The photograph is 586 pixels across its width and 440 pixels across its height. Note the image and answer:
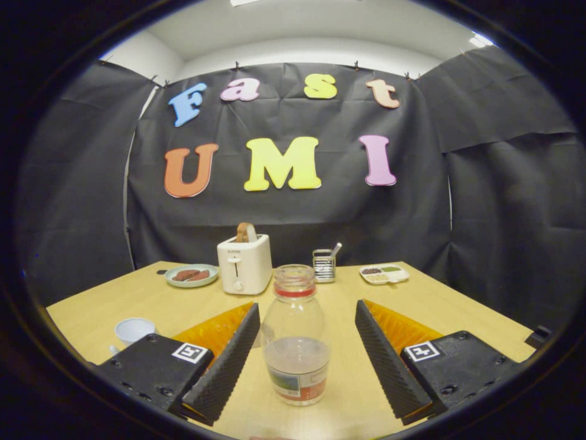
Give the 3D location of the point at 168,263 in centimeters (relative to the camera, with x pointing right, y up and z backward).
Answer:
(-59.4, -22.7, -79.3)

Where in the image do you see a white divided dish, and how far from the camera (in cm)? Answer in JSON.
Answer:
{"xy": [384, 274], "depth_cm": 57.8}

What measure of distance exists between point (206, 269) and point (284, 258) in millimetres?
336

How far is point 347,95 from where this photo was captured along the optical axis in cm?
89.0

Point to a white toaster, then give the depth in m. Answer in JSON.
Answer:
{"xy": [243, 264], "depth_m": 0.514}

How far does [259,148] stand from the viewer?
88.4cm

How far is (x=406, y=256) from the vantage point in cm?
84.3

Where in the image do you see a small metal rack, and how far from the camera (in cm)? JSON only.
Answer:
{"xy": [324, 265], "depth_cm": 60.9}

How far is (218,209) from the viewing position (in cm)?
86.9

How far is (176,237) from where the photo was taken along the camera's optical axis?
0.871 m

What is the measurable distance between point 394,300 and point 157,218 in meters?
1.098

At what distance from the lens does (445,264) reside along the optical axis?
82.1 centimetres

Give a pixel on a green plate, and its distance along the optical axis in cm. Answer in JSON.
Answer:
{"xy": [191, 275], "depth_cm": 61.4}

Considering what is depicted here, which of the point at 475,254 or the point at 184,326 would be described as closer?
the point at 184,326

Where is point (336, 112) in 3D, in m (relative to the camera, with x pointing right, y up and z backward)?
(0.216, 0.647, -0.890)

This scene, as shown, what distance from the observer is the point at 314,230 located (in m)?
0.843

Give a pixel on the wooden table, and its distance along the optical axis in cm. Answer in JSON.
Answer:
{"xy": [459, 311], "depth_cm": 28.9}

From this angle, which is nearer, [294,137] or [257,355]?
[257,355]

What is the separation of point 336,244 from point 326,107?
0.799 meters

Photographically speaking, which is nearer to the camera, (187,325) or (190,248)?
(187,325)

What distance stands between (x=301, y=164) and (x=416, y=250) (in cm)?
73.3

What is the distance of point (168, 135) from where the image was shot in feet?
2.997

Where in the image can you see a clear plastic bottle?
(296,336)
